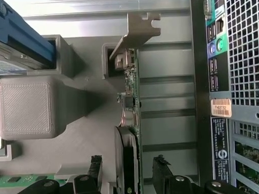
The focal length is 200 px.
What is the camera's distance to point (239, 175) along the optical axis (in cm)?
21.2

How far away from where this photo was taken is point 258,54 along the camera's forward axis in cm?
14.8

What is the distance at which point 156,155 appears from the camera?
237 mm

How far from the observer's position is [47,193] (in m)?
0.084

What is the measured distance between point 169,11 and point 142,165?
186 millimetres

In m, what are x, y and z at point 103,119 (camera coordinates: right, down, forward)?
(-0.031, 0.025, 0.229)

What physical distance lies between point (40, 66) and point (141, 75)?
11.2 centimetres

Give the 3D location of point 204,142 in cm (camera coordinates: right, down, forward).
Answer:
(8.4, 5.1, 22.5)

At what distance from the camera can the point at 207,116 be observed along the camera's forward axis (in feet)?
0.736

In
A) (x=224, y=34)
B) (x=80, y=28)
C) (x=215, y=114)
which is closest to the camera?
(x=224, y=34)

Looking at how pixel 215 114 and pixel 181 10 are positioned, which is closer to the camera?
pixel 215 114

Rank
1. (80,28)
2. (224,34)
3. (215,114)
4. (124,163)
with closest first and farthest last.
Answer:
(124,163) < (224,34) < (215,114) < (80,28)

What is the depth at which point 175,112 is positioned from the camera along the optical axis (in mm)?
239

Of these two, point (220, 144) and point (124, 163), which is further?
point (220, 144)

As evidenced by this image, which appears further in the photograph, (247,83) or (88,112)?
(88,112)

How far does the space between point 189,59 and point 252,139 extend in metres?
0.107

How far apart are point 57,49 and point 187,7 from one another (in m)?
0.160

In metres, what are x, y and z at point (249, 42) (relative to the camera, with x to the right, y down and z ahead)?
(0.092, -0.042, 0.157)

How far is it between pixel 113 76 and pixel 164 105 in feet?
0.233

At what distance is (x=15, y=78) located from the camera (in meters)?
0.087

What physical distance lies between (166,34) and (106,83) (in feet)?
0.301

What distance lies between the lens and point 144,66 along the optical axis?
0.780 feet

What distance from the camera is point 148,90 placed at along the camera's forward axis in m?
0.238
